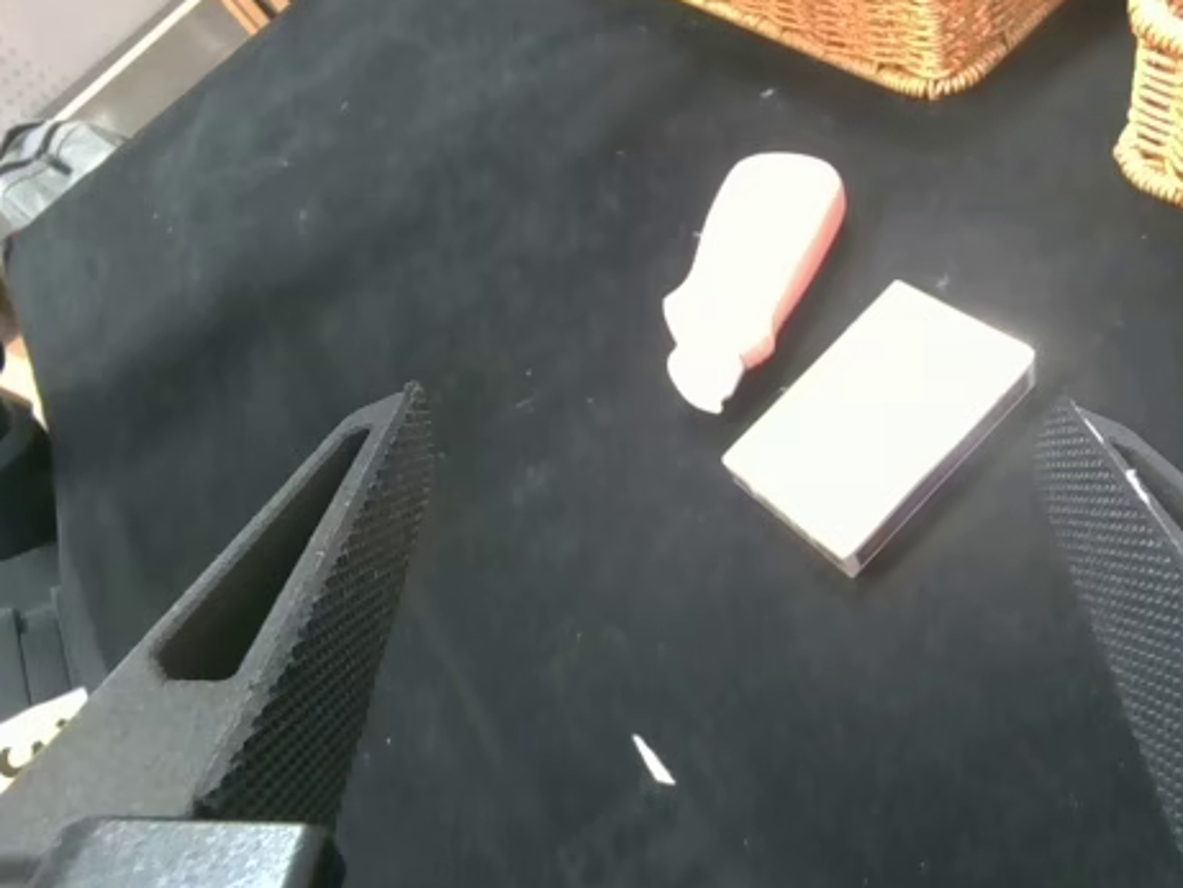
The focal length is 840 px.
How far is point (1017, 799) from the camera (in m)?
0.232
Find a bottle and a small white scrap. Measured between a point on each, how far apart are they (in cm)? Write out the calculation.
Bottle: at (776, 209), depth ≈ 33.7 cm
Small white scrap: at (653, 760), depth ≈ 27.8 cm
Gap across the image ≈ 20.8 cm
Depth gap = 33.7 − 27.8 = 5.9 cm
Straight-line distance = √(gap across the image² + depth gap²) = √(20.8² + 5.9²) = 21.6 cm
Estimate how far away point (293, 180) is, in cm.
54.6
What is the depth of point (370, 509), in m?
0.101
